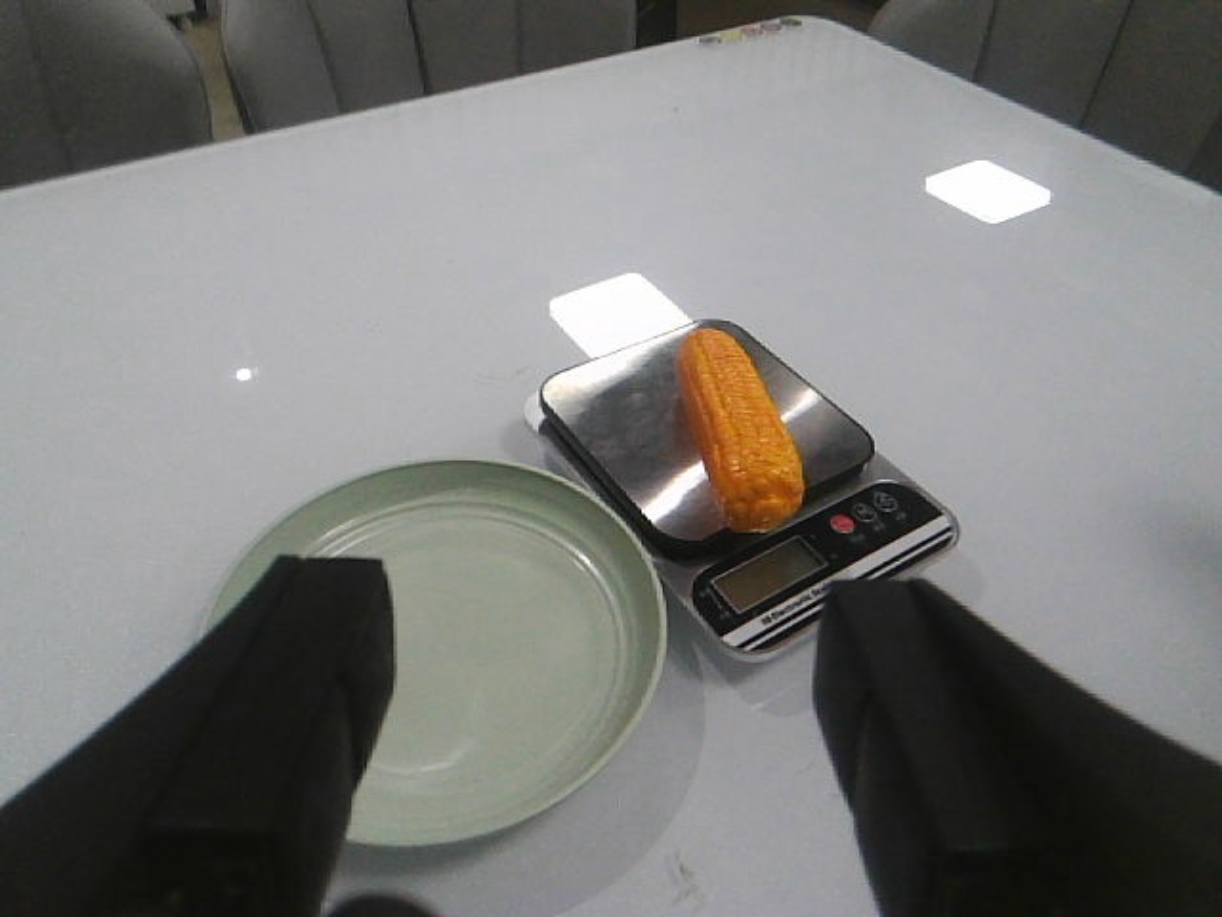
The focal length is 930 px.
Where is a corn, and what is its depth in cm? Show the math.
Position in the image: (749, 449)
Opposite edges: (697, 442), (778, 412)
Apparent size = √((778 − 697)² + (442 − 412)²) = 86 px
Real size ≈ 4.0 cm
Distance from the camera = focal length × real size ÷ apparent size = 930 × 4.0 ÷ 86 = 43.3 cm
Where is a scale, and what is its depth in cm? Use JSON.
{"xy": [613, 425], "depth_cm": 48.2}
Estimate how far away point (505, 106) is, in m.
0.862
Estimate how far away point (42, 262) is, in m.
0.652
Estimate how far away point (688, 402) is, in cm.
46.5
